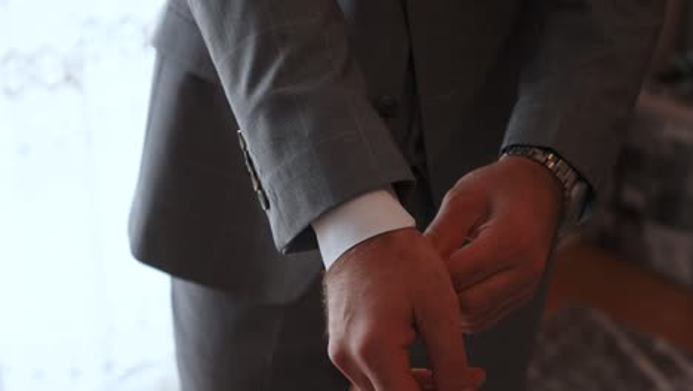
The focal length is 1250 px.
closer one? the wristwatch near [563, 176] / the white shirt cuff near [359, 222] the white shirt cuff
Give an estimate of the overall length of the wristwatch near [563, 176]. 77 mm
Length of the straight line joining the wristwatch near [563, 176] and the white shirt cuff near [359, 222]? 238 mm
